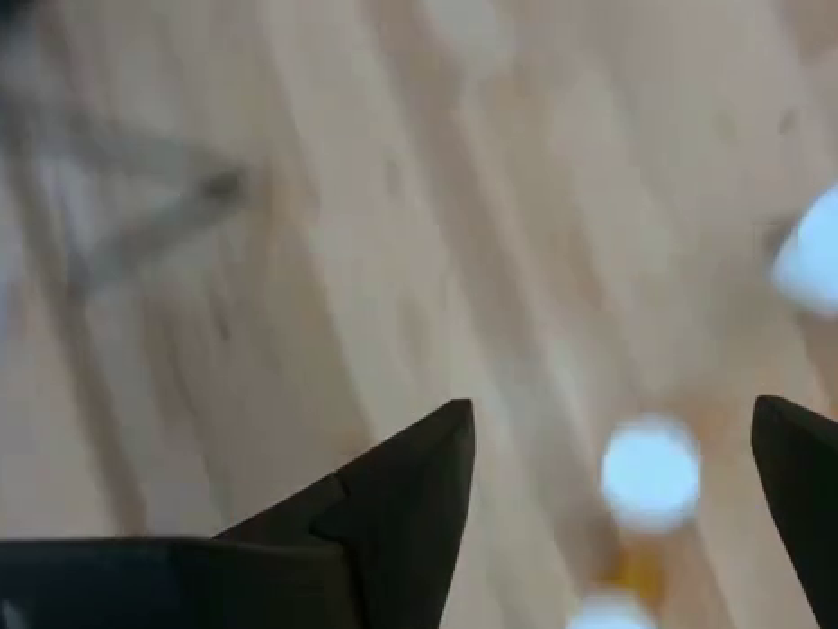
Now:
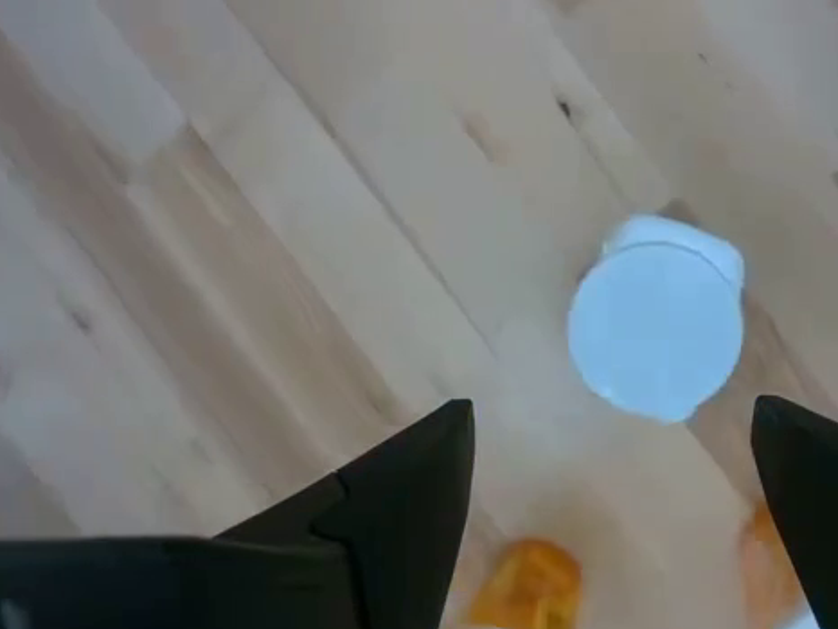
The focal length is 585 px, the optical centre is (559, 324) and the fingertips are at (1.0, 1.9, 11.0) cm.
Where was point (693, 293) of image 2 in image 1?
out of view
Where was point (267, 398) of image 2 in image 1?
[511, 268]
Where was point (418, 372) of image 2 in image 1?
[625, 274]
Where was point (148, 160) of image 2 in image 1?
[480, 80]
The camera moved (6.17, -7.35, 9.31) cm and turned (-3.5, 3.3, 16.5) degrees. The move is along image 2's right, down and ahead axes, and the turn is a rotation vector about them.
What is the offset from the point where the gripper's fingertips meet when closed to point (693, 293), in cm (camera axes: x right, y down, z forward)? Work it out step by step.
In image 1: out of view, so can't triangulate
Depth ≈ 12.4 cm
Right of the camera = (x − centre x) × depth / focal length = (693 − 559) × 12.4 / 585 = 2.8 cm
Down from the camera = (y − centre y) × depth / focal length = (293 − 324) × 12.4 / 585 = -0.7 cm
Offset = (right, down, depth) − fingertips = (2.8, -0.7, 12.4) − (1.0, 1.9, 11.0) = (1.8, -2.6, 1.4) cm
Would the fingertips close on that exact spot? no
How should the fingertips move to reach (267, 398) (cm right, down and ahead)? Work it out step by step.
In image 1: (511, 268)
Lens distortion: small
Without the rotation = (511, 268) rotated by (3.5, -3.3, -16.5) degrees = (458, 253)
Disparity in x = 458 − 267 = 191 px
Pixels from centre = 458 − 559 = -101 px
Depth = (focal length × move right − pixels from centre × move ahead) / disparity = (585 × 6.17 − (-101) × 9.31) / 191 = (3609.45 − (-940.31)) / 191 = 4549.76 / 191 = 23.8 cm
Right of the camera = (x − centre x) × depth / focal length = (267 − 559) × 23.8 / 585 = -11.9 cm
Down from the camera = (y − centre y) × depth / focal length = (398 − 324) × 23.8 / 585 = 3.0 cm
Offset = (right, down, depth) − fingertips = (-11.9, 3.0, 23.8) − (1.0, 1.9, 11.0) = (-12.9, 1.1, 12.8) cm
Would the fingertips close on that exact spot? no
